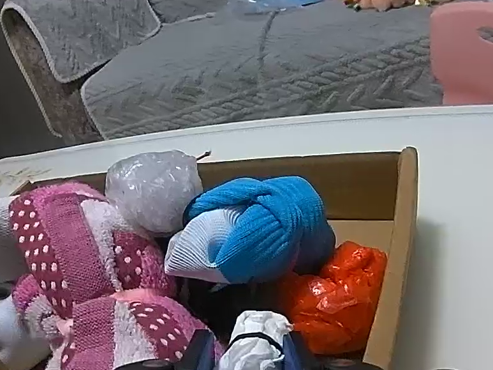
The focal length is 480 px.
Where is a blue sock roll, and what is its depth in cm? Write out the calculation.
Pixel: (268, 220)
Endpoints: (242, 178), (253, 283)
Apparent span = sqrt((253 - 242)^2 + (283 - 178)^2) = 106 px
True span: about 4.3 cm
Distance from the camera = focal length * true span / apparent span = 480 * 4.3 / 106 = 19.5 cm
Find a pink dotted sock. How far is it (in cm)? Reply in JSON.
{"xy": [96, 265], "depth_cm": 18.3}
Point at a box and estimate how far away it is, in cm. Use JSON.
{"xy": [405, 233], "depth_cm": 18.5}
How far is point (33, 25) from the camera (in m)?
1.141
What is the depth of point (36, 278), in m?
0.190
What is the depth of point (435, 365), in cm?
18.7
